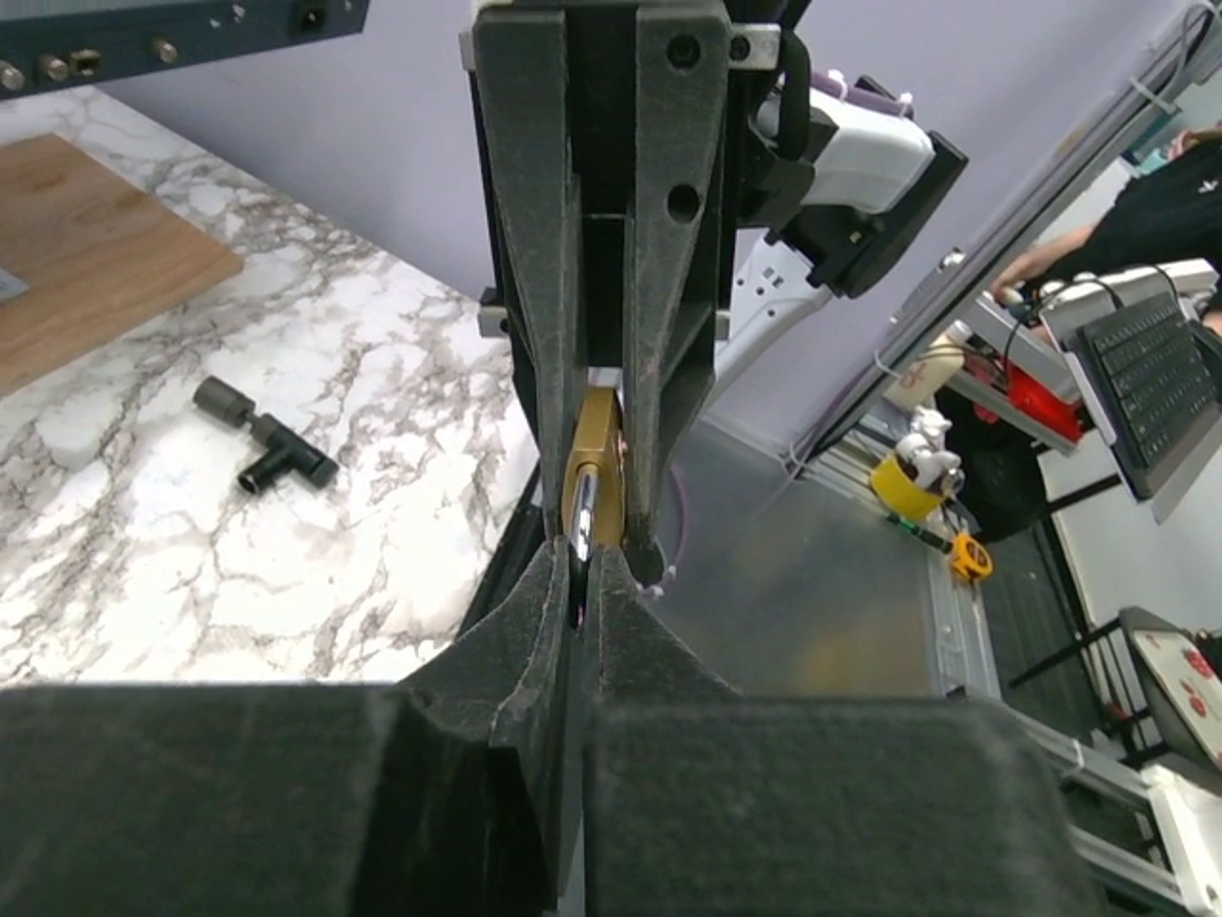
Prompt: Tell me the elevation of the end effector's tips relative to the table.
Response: 43 cm

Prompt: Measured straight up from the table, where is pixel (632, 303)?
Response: 45 cm

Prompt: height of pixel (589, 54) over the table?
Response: 48 cm

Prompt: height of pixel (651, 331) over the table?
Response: 45 cm

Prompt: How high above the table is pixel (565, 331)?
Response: 44 cm

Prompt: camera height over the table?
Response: 54 cm

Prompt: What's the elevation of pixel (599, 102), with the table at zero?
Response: 47 cm

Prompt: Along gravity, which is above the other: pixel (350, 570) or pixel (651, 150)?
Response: pixel (651, 150)

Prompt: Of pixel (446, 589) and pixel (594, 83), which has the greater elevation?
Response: pixel (594, 83)

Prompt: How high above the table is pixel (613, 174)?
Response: 46 cm

